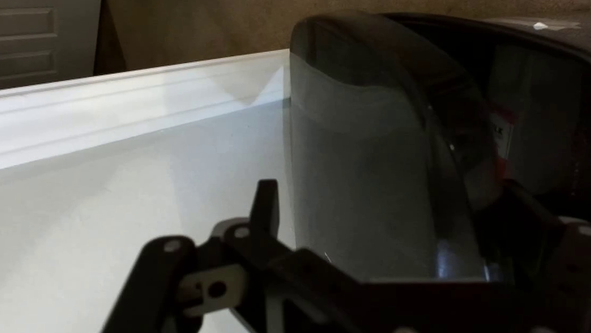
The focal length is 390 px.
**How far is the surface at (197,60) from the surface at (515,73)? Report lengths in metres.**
approximately 1.348 m

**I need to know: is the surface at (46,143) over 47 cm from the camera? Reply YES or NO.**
NO

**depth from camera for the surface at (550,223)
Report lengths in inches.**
approximately 4.8 in

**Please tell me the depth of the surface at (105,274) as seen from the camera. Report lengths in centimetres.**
approximately 39.5 cm

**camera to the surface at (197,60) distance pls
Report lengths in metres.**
approximately 1.608 m

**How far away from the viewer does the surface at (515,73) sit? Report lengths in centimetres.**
approximately 48.9 cm

